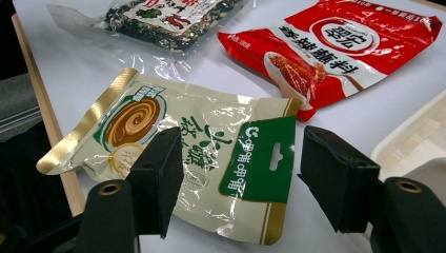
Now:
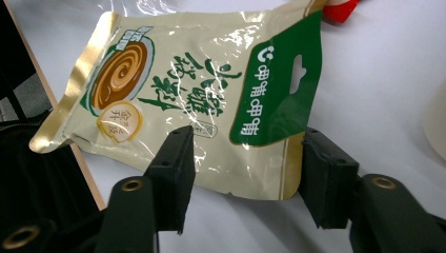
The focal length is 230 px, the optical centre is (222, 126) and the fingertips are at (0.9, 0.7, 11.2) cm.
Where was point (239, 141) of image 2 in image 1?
[225, 193]
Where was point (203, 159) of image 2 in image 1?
[195, 203]
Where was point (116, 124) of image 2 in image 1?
[125, 162]
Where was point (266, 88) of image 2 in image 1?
[250, 157]
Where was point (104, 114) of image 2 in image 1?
[117, 151]
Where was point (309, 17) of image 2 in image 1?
[287, 118]
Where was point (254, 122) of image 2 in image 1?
[238, 181]
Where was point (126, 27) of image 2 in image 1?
[142, 83]
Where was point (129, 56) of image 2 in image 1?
[144, 108]
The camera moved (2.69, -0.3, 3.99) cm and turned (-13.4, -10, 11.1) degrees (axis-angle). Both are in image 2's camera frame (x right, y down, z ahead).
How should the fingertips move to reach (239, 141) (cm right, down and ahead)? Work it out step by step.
Same point in image 1: (225, 193)
Lens distortion: small
Corrected for the turn = (225, 193) rotated by (13.4, 10, -11.1) degrees = (272, 133)
Parallax in x = 272 - 239 = 33 px
Pixels from centre = 272 - 222 = 50 px
Depth = (focal length * move right - pixels from centre * move ahead) / parallax = (230 * 2.69 - 50 * 3.99) / 33 = (618.7 - 199.5) / 33 = 419.2 / 33 = 12.7 cm
Right of the camera = (x - centre x) * depth / focal length = (239 - 222) * 12.7 / 230 = 0.9 cm
Down from the camera = (y - centre y) * depth / focal length = (141 - 126) * 12.7 / 230 = 0.8 cm
Offset = (right, down, depth) - fingertips = (0.9, 0.8, 12.7) - (0.9, 0.7, 11.2) = (0.0, 0.1, 1.5) cm
Is that point where the fingertips would close? maybe
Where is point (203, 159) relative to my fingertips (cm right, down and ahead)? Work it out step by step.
Same point in image 1: (195, 203)
Lens distortion: small
Corrected for the turn = (195, 203) rotated by (13.4, 10, -11.1) degrees = (245, 146)
Parallax in x = 245 - 203 = 42 px
Pixels from centre = 245 - 222 = 23 px
Depth = (focal length * move right - pixels from centre * move ahead) / parallax = (230 * 2.69 - 23 * 3.99) / 42 = (618.7 - 91.77) / 42 = 526.93 / 42 = 12.5 cm
Right of the camera = (x - centre x) * depth / focal length = (203 - 222) * 12.5 / 230 = -1.0 cm
Down from the camera = (y - centre y) * depth / focal length = (159 - 126) * 12.5 / 230 = 1.8 cm
Offset = (right, down, depth) - fingertips = (-1.0, 1.8, 12.5) - (0.9, 0.7, 11.2) = (-1.9, 1.1, 1.3) cm
Is that point where the fingertips would close? maybe
